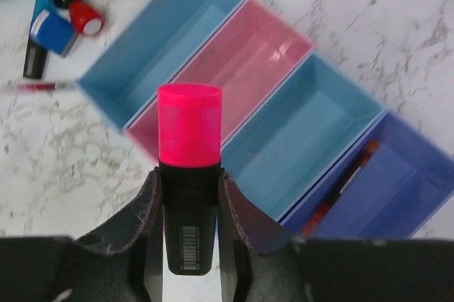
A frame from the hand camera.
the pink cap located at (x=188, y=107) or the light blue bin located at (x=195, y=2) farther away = light blue bin
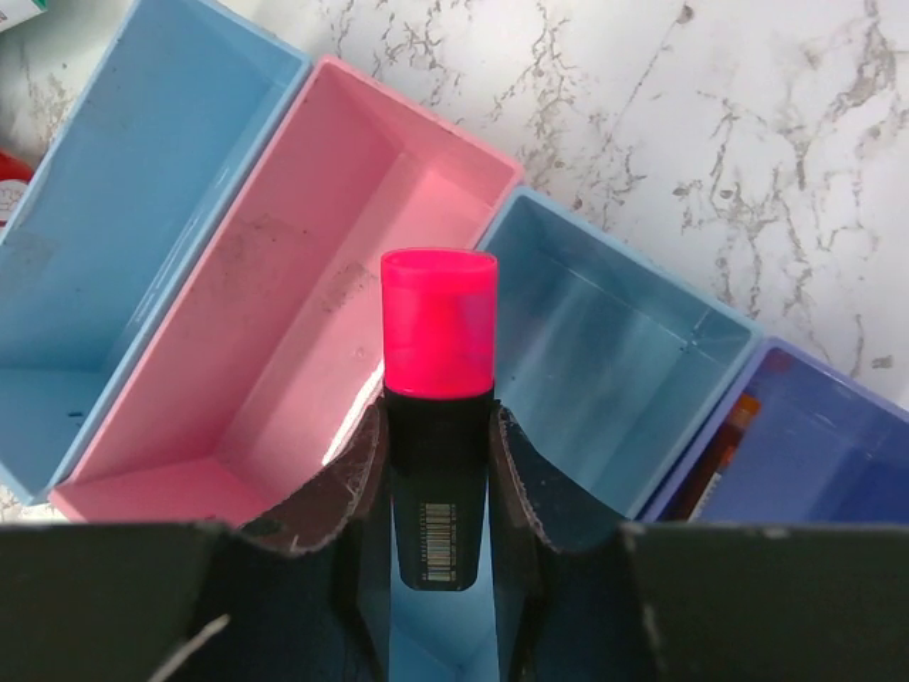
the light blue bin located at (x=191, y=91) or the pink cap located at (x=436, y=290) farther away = light blue bin
